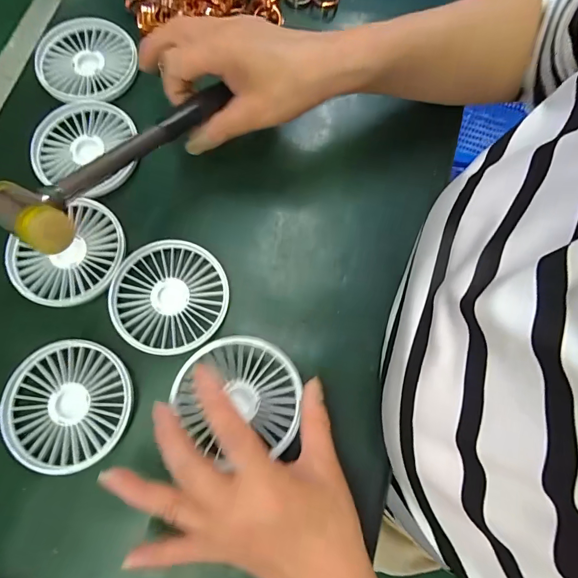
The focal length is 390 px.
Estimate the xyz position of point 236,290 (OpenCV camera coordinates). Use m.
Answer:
(-0.042, 0.002, 0.311)

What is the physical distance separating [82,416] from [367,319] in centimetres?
22.3

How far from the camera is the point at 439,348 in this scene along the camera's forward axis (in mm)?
226

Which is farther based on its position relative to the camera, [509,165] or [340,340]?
[340,340]

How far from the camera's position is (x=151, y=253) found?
31.4 cm

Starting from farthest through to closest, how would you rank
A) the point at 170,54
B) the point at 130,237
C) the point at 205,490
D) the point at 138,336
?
the point at 130,237, the point at 138,336, the point at 170,54, the point at 205,490

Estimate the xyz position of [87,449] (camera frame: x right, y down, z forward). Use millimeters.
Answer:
(-140, 112, 269)

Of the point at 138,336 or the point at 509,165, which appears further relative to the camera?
the point at 138,336

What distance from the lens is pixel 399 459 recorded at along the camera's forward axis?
247 mm

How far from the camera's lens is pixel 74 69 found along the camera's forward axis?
0.350 metres

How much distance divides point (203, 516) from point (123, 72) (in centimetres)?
36.8

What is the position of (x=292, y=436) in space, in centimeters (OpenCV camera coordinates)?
(0.2, 10.2, 27.1)

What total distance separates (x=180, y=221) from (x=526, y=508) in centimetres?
30.5

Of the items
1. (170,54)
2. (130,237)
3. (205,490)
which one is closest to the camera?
(205,490)

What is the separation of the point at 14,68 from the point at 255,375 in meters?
0.358

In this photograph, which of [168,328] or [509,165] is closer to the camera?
[509,165]

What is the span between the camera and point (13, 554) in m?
0.265

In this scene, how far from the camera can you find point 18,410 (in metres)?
0.278

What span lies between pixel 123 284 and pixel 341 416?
194 millimetres

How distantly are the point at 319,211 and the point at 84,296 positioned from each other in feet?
0.655

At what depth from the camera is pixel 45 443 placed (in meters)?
0.277

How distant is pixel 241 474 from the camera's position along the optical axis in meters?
0.221

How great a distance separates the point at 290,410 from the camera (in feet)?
0.917
